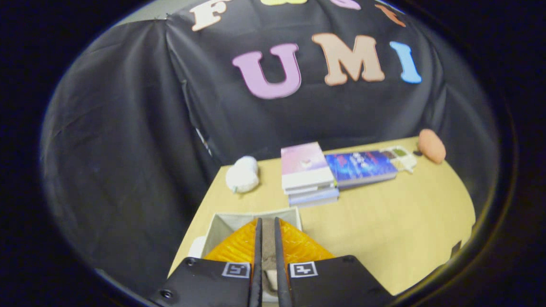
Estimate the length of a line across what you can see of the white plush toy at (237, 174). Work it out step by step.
Actual size ≈ 12.7 cm
Edges: (225, 176), (258, 173)
Size in pixels = √((258 - 225)² + (176 - 173)²) = 33 px
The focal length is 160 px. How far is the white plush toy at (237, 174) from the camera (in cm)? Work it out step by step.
Distance from the camera = focal length × actual size / size in pixels = 160 × 12.7 / 33 = 61.6 cm
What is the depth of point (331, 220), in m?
0.407
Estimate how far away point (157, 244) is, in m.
0.431
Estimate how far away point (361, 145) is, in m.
0.785
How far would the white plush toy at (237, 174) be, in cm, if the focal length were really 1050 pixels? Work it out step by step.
Distance from the camera = focal length × actual size / size in pixels = 1050 × 12.7 / 33 = 404.1 cm
